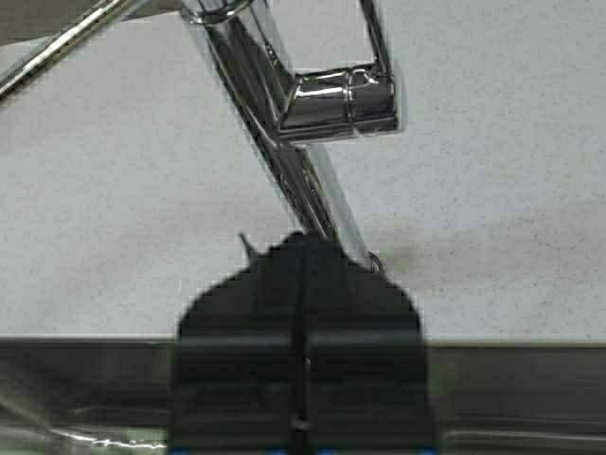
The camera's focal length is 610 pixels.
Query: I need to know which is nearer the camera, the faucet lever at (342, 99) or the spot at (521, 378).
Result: The faucet lever at (342, 99).
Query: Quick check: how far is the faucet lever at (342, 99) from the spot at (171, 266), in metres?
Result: 0.281m.
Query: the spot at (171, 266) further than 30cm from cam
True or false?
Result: True.
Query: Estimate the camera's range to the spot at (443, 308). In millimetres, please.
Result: 437mm.
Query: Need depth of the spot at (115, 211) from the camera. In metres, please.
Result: 0.589m.
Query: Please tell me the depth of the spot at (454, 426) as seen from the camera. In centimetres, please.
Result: 49.8cm.
